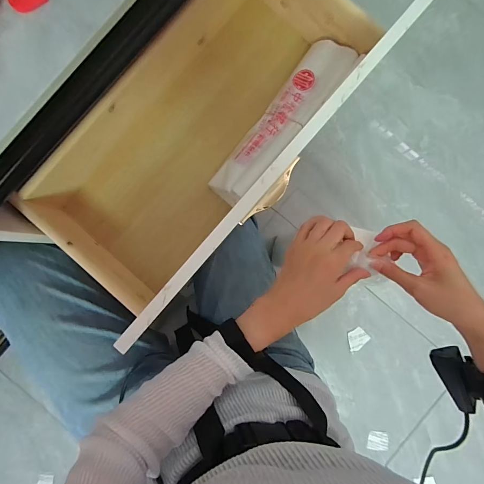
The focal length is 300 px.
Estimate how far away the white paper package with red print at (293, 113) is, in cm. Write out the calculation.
Edges: (342, 45), (220, 197)
Real size ≈ 30.5 cm
Apparent size = √((342 - 220)² + (197 - 45)²) = 195 px
Depth = focal length · real size / apparent size = 300 · 30.5 / 195 = 46.9 cm
